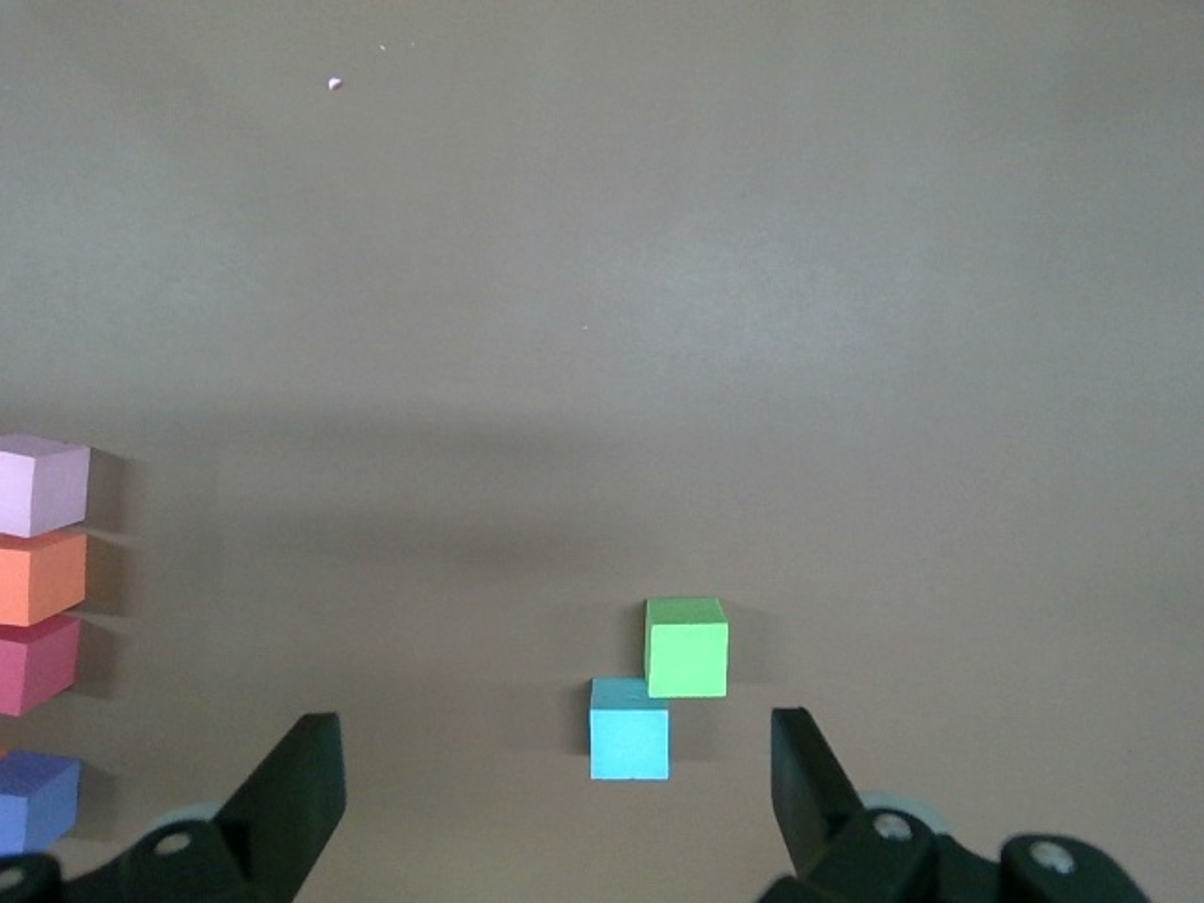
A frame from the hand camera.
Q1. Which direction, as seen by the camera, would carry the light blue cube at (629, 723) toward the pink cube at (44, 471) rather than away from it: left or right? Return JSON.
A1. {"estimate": "left"}

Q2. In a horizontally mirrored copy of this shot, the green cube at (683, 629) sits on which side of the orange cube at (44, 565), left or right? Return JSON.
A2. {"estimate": "left"}

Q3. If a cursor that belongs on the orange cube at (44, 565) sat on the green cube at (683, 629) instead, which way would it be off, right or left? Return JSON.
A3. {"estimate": "right"}

